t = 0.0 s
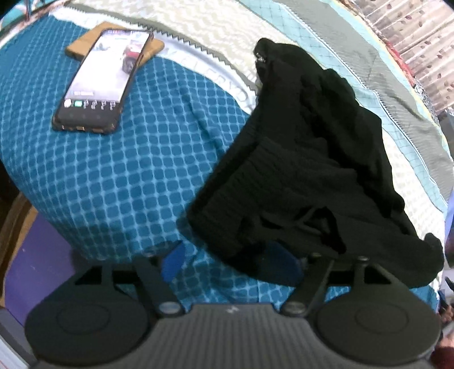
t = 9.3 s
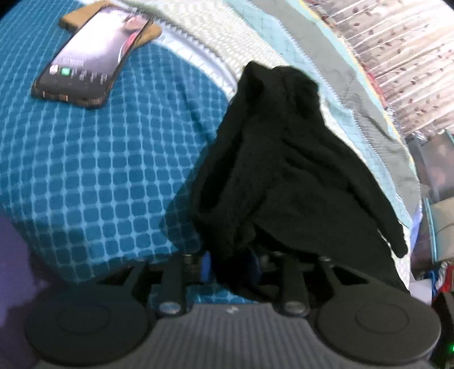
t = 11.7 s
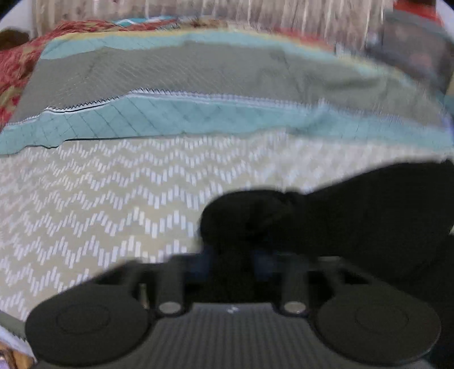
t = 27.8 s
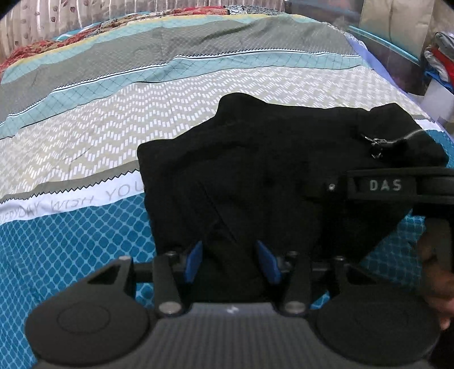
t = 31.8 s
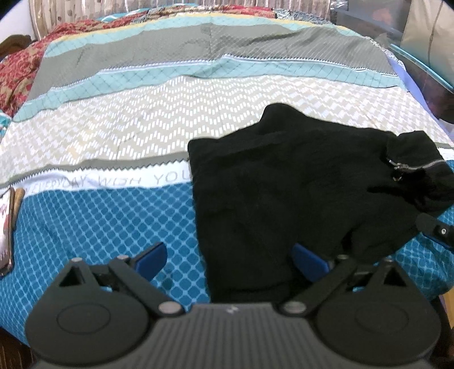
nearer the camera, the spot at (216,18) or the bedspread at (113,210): the bedspread at (113,210)
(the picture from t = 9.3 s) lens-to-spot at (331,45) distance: 53.5 centimetres
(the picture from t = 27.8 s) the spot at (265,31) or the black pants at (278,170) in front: the black pants at (278,170)
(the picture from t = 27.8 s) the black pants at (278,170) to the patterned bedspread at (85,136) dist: 31.1 centimetres
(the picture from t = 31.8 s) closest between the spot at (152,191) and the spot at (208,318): the spot at (208,318)
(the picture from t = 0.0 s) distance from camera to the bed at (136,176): 16.8 centimetres
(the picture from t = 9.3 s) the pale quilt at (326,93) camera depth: 49.0 centimetres
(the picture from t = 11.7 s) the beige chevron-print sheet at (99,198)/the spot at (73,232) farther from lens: the beige chevron-print sheet at (99,198)
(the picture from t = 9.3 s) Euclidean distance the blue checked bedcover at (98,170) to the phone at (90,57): 11.5 centimetres
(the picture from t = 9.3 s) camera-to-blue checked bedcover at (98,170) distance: 12.3 centimetres
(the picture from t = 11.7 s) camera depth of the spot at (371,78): 44.6 centimetres
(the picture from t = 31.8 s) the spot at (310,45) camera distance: 51.1 centimetres
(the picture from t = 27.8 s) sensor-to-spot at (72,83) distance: 37.3 centimetres
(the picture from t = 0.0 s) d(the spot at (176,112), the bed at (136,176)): 8.3 centimetres
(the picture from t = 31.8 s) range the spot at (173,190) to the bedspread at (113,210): 8.0 centimetres
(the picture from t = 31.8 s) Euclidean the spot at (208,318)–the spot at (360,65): 78.4 centimetres
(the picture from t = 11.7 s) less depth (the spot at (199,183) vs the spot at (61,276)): the spot at (61,276)
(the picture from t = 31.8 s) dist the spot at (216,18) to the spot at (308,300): 83.0 centimetres
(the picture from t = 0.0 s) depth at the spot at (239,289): 17.9 centimetres
